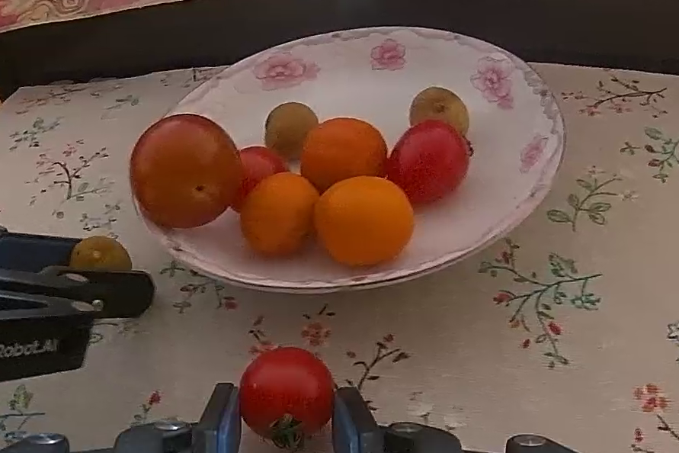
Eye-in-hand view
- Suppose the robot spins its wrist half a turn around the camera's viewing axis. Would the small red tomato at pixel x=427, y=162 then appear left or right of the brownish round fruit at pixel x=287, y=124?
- Left.
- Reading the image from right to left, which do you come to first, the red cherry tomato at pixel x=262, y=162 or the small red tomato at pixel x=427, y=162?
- The small red tomato.
